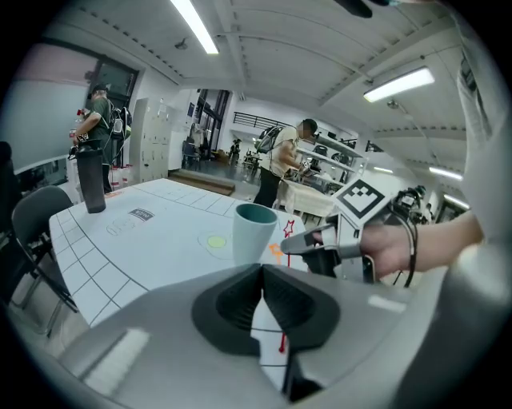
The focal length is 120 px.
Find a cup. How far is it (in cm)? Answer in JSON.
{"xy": [246, 249], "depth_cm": 20.7}
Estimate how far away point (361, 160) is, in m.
2.66
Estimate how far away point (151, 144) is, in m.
1.85
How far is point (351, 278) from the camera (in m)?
0.11
